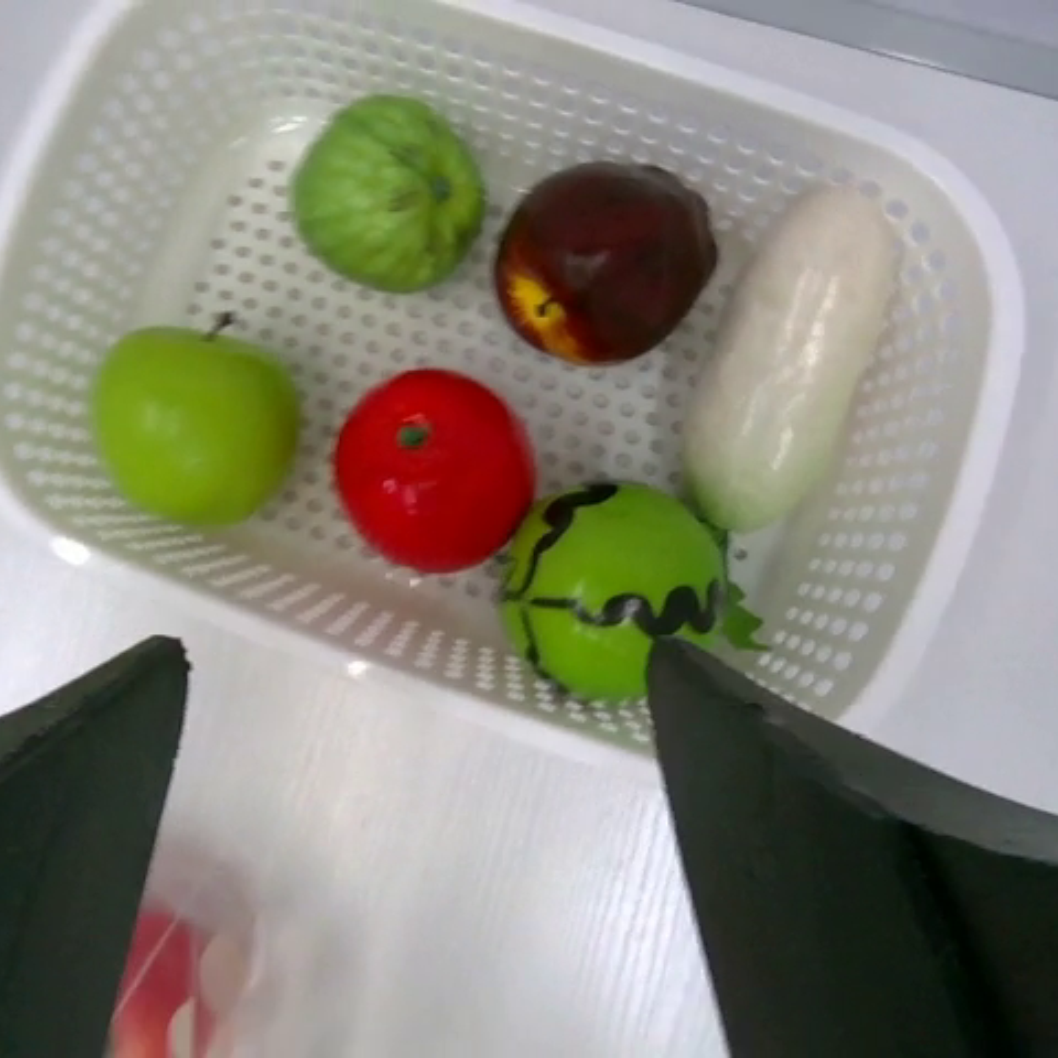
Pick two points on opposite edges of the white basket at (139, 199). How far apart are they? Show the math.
Physical size: about 35.9 cm
Opposite edges: (2, 186), (975, 523)
Size in the image = sqrt((975 - 2)^2 + (523 - 186)^2) = 1030 px
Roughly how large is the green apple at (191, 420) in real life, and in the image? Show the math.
Physical size: about 7.5 cm
Opposite edges: (93, 420), (298, 420)
Size in the image = 298 - 93 = 205 px
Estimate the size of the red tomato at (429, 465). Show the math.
Physical size: about 7.5 cm
Opposite edges: (363, 399), (504, 541)
Size in the image = sqrt((504 - 363)^2 + (541 - 399)^2) = 200 px
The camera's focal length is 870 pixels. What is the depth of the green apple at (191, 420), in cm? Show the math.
Depth = focal length * physical size / size in the image = 870 * 7.5 / 205 = 31.8 cm
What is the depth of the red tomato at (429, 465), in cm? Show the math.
Depth = focal length * physical size / size in the image = 870 * 7.5 / 200 = 32.6 cm
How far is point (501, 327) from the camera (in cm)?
37.9
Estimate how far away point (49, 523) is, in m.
0.304
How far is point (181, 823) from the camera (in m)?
0.378
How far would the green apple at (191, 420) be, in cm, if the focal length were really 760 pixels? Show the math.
Depth = focal length * physical size / size in the image = 760 * 7.5 / 205 = 27.8 cm
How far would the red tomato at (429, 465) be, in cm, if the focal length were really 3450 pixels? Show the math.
Depth = focal length * physical size / size in the image = 3450 * 7.5 / 200 = 129.4 cm
